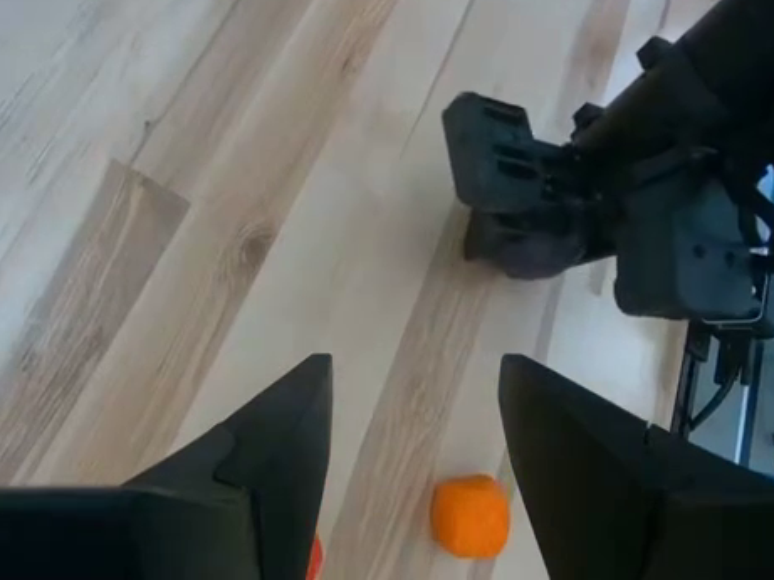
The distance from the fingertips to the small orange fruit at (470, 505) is 8 inches.
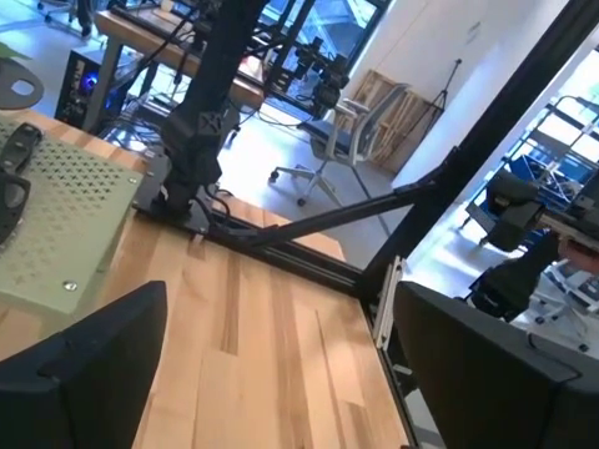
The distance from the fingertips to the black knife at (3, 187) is 11 inches.
